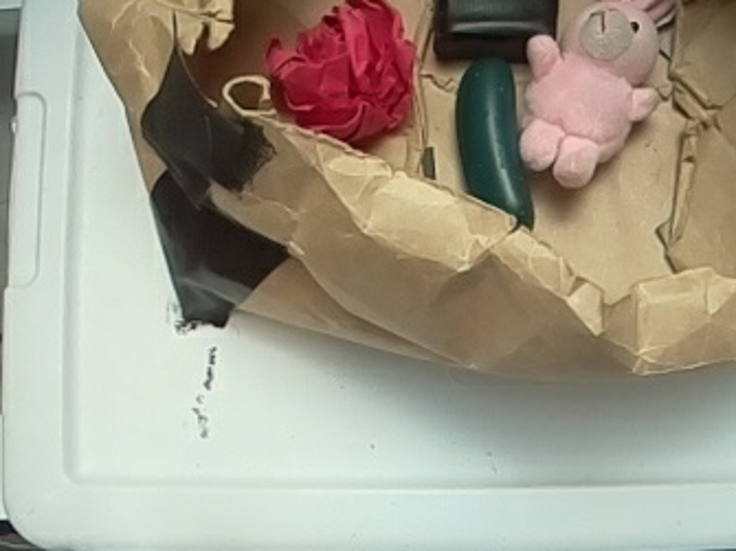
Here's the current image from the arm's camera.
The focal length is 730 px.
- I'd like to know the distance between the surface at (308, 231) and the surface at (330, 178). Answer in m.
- 0.017 metres.
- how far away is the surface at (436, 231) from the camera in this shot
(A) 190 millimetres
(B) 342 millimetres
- (A)
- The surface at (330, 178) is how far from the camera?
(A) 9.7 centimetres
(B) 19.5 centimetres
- (B)
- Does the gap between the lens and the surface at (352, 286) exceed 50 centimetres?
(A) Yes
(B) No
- (B)
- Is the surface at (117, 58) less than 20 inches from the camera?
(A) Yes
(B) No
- (A)
